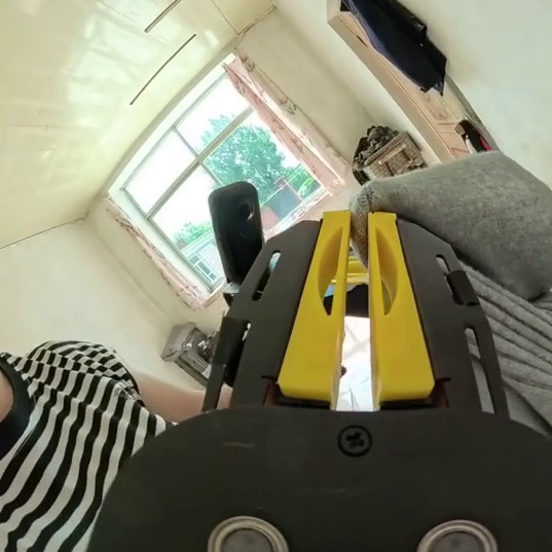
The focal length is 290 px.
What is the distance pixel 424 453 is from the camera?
0.148 feet

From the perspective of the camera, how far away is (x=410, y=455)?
0.149 ft

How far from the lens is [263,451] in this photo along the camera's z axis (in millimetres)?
53

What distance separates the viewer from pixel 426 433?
4.7 centimetres

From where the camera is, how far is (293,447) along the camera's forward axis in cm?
5.2

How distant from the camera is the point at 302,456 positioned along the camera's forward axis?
0.05 metres

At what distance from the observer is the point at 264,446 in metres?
0.05

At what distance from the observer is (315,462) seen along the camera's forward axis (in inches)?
1.95

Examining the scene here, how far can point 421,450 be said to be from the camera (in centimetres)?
4.5
